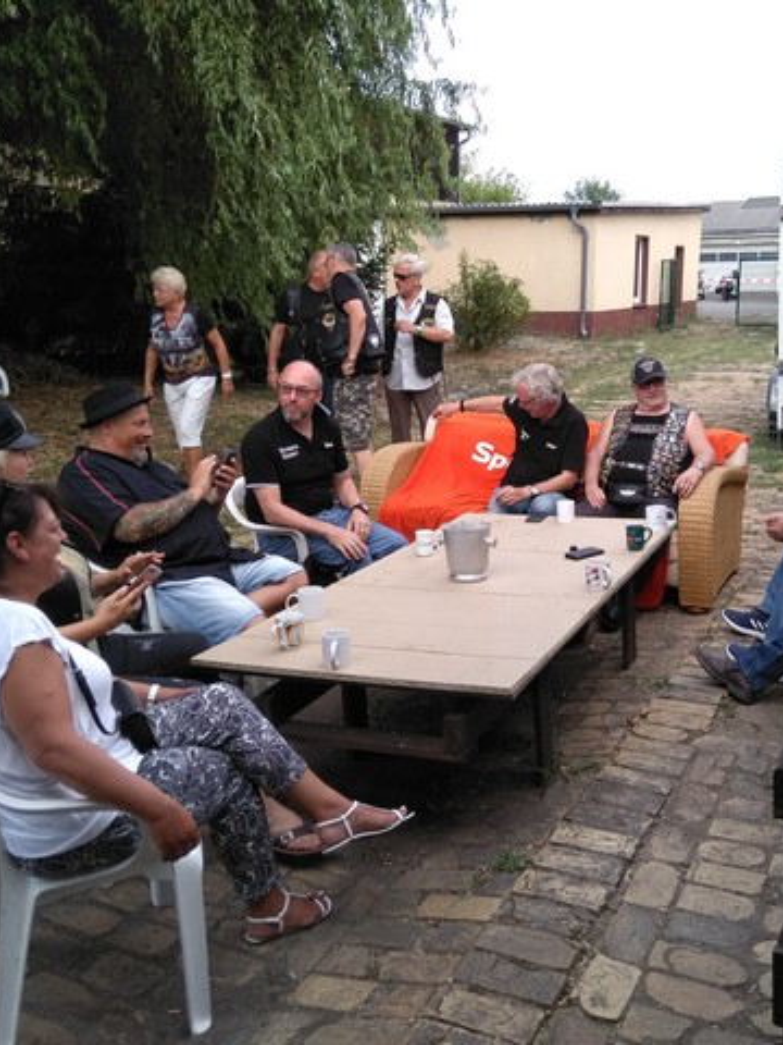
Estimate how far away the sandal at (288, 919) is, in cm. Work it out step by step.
Endpoints: (244, 931), (333, 904)
Actual span ≈ 25.6 cm
Span in the image = √((333 − 244)² + (931 − 904)²) = 93 px
Focal length ≈ 840 px
Depth = focal length × actual span / span in the image = 840 × 25.6 / 93 = 231.2 cm
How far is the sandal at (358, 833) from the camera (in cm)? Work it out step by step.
Endpoints: (322, 848), (415, 815)
Actual span ≈ 24.3 cm
Span in the image = √((415 − 322)² + (848 − 815)²) = 99 px
Depth = focal length × actual span / span in the image = 840 × 24.3 / 99 = 206.2 cm
